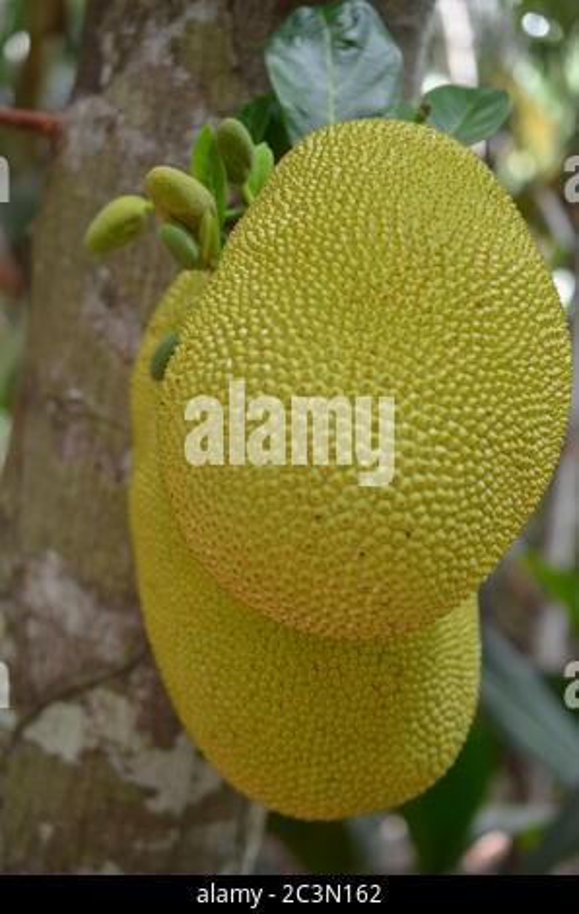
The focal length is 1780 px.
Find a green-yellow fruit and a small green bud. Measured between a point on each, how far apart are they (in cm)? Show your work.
Green-yellow fruit: at (286, 673), depth ≈ 111.2 cm
Small green bud: at (179, 195), depth ≈ 110.2 cm
Offset across the image ≈ 30.4 cm
Depth offset = 111.2 − 110.2 = 1.0 cm
Distance = √(offset across the image² + depth offset²) = √(30.4² + 1.0²) = 30.4 cm
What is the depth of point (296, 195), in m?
1.052
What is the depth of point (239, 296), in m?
1.014
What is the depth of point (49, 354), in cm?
141.1
